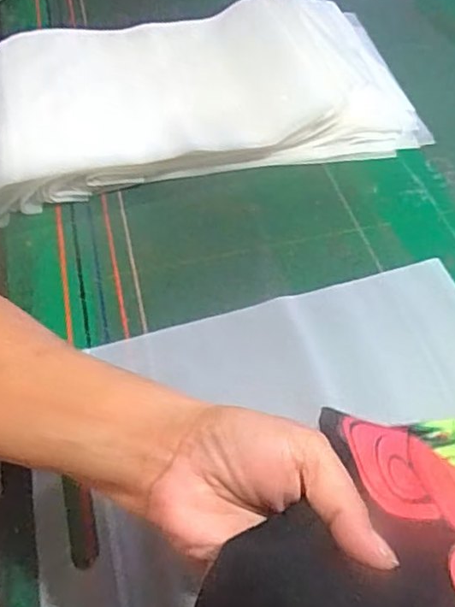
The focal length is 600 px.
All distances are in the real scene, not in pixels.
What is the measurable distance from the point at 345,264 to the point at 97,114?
30.2 centimetres

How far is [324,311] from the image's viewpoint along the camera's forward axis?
0.51 m

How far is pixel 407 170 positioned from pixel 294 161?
0.384ft

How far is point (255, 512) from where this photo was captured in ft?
0.90

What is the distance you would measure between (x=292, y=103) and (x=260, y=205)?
11.8 cm

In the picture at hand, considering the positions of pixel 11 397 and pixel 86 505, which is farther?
pixel 86 505

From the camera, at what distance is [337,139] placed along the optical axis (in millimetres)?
628

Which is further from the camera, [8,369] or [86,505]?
[86,505]

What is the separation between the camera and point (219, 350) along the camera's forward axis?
0.52 meters

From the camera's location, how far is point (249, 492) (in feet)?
0.88

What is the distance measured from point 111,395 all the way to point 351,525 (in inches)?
4.90

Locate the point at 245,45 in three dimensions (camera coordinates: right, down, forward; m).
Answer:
(0.022, -0.309, 0.698)

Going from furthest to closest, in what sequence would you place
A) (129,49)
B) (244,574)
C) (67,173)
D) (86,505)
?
(129,49)
(67,173)
(86,505)
(244,574)

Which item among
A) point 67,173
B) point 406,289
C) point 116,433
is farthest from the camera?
point 67,173

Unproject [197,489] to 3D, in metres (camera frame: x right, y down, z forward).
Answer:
(-0.013, 0.081, 0.266)

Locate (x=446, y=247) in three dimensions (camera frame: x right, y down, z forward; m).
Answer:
(0.199, -0.051, 0.539)

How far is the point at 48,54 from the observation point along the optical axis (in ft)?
2.22

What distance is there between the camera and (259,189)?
0.61m

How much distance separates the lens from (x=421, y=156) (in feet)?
2.03

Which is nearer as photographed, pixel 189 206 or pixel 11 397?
pixel 11 397

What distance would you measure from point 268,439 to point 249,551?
4.6cm

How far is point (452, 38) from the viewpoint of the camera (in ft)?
2.48

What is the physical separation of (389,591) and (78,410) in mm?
158
